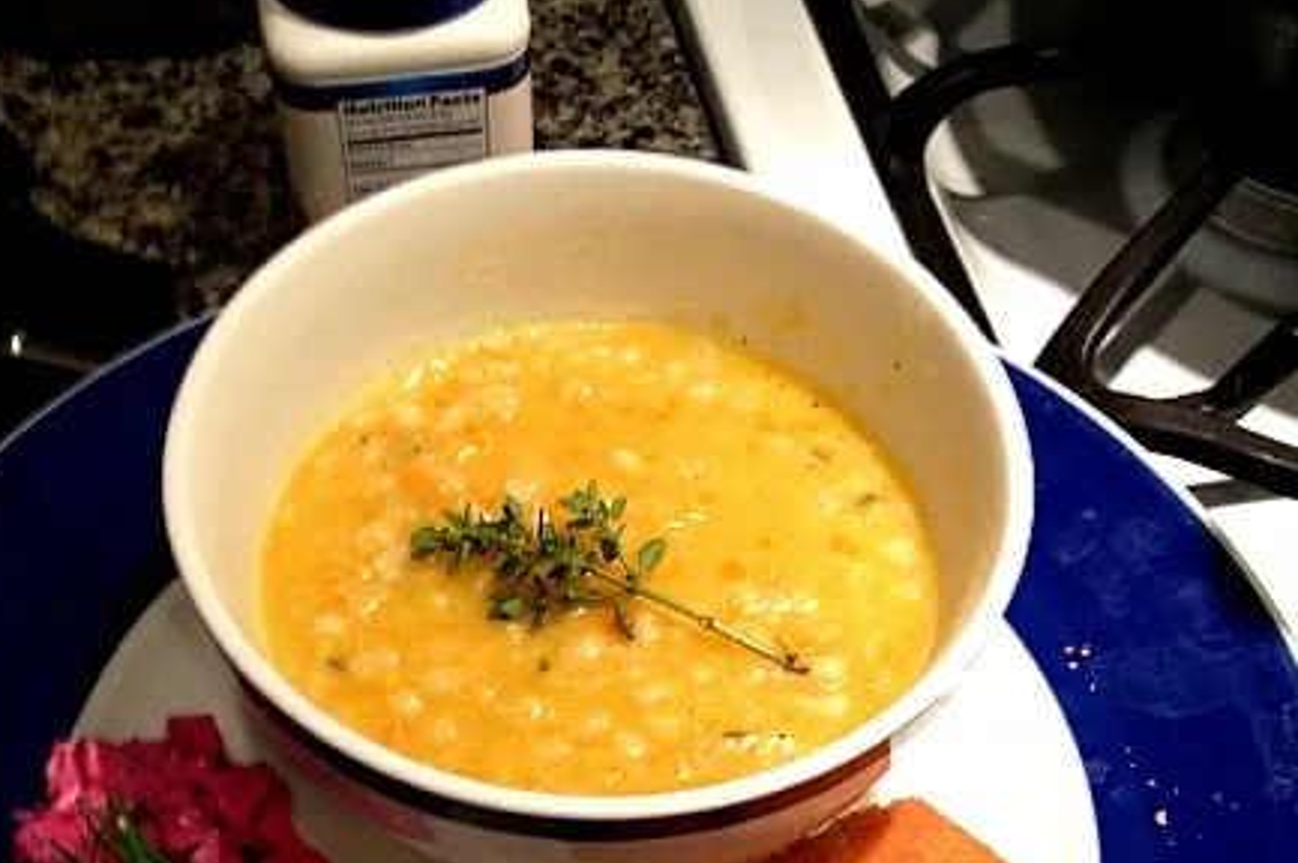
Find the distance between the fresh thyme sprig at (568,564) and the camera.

Somewhere near 51.7 centimeters.

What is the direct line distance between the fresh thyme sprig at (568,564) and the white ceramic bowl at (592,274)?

The distance is about 7.3 centimeters.

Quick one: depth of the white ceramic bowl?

About 56.1 centimeters.

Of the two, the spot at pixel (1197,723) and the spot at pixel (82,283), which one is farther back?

The spot at pixel (82,283) is further.

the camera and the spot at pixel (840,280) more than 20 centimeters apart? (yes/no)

Yes.

